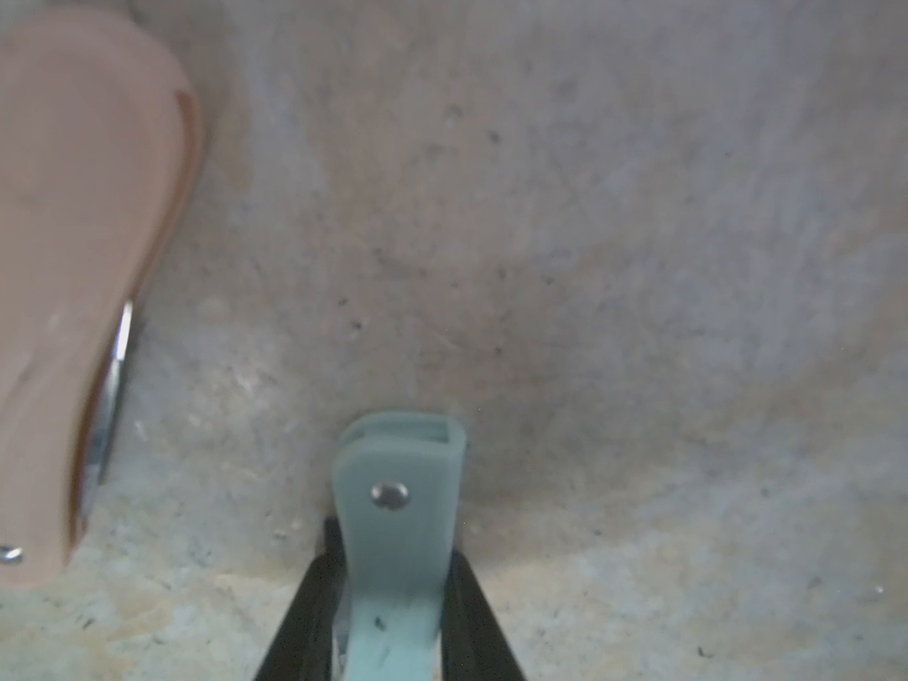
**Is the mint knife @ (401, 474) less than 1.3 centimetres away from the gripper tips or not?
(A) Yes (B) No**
(B)

